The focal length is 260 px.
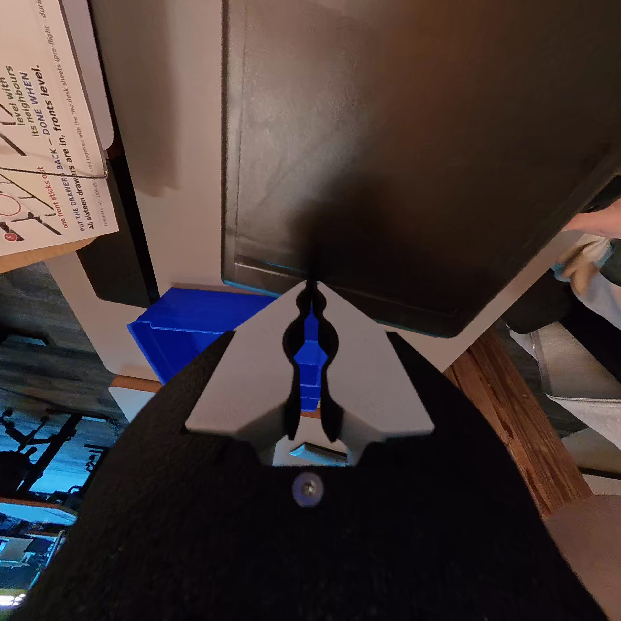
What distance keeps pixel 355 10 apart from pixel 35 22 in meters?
0.21

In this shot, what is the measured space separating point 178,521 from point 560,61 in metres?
0.16

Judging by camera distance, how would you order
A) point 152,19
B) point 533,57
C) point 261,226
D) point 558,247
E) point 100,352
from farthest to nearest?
point 100,352 > point 558,247 > point 152,19 > point 261,226 > point 533,57

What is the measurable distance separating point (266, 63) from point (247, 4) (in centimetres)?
1.4

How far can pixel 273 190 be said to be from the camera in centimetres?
11.8

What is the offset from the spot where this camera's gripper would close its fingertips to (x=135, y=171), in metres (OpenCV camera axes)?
(-0.216, -0.156, 0.169)

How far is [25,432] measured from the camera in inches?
119.94

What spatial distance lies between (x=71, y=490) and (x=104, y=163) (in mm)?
5061

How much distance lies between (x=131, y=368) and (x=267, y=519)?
73.3 cm

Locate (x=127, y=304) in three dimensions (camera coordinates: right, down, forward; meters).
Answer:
(-0.336, -0.012, 0.479)

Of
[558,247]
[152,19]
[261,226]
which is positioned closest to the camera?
[261,226]

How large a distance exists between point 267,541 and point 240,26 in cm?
13.7

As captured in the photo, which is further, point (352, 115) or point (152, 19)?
point (152, 19)

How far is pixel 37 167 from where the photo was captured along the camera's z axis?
19.4 centimetres

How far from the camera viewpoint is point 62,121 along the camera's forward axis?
0.19 m

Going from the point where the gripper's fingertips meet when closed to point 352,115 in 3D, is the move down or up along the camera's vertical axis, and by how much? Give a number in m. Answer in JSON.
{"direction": "up", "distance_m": 0.058}

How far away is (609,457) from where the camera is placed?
2.66 meters

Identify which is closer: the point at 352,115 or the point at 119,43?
the point at 352,115

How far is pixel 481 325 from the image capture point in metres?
0.46

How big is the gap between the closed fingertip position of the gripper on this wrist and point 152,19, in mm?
293

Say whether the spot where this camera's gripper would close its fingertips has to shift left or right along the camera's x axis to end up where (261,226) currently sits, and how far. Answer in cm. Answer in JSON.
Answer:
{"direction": "left", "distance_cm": 2.5}

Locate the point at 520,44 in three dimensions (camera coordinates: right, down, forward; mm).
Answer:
(66, -84, 82)

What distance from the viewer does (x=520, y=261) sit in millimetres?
133

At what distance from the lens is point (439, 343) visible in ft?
1.63

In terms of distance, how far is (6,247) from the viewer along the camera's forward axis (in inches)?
8.22

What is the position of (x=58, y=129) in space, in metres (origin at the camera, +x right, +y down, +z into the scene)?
(-0.184, -0.132, 0.190)

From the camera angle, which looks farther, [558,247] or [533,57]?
[558,247]
